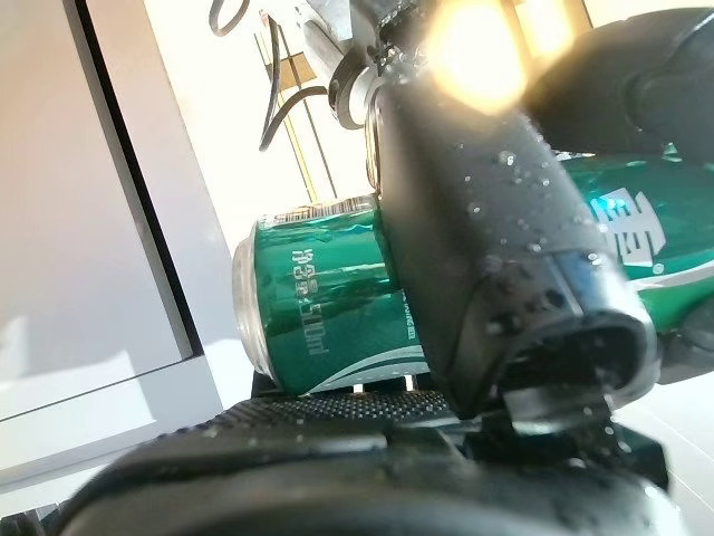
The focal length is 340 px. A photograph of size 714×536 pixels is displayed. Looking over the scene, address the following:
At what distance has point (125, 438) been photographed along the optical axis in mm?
298

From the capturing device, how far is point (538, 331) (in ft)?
0.139

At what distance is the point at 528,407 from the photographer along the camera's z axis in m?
0.049

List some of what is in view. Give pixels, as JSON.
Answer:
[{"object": "can", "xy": [319, 307]}]
